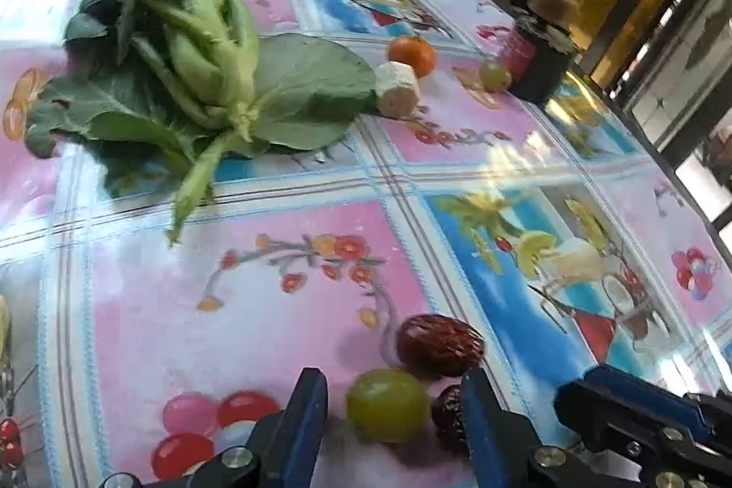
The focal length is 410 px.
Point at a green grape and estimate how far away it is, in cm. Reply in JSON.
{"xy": [387, 403], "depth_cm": 11.3}
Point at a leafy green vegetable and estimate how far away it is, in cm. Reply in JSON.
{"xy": [198, 67], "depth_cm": 14.8}
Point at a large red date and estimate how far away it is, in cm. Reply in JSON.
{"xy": [440, 345], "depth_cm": 12.9}
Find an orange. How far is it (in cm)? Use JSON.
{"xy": [412, 55], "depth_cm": 23.0}
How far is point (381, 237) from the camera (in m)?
0.165
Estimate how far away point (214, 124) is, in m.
0.160
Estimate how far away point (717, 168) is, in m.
2.120
